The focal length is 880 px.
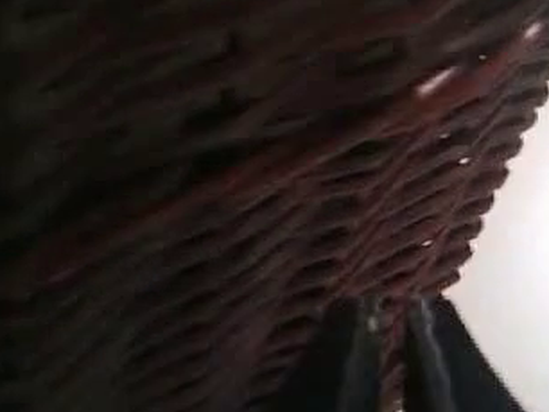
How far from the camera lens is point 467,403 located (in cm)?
9.4

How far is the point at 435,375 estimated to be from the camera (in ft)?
0.330

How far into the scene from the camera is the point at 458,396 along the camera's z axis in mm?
95

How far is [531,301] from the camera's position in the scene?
0.420 m

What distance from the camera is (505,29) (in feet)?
0.685

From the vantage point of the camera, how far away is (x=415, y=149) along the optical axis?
217 millimetres

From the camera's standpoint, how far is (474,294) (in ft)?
1.377

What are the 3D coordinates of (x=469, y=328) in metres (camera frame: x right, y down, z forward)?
(0.023, 0.015, 0.104)

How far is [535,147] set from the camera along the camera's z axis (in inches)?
19.55

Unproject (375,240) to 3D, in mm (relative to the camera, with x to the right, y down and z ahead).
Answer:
(27, 9, 235)

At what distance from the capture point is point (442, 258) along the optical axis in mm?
277

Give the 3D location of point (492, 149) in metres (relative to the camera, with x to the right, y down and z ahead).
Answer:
(0.062, -0.016, 0.247)
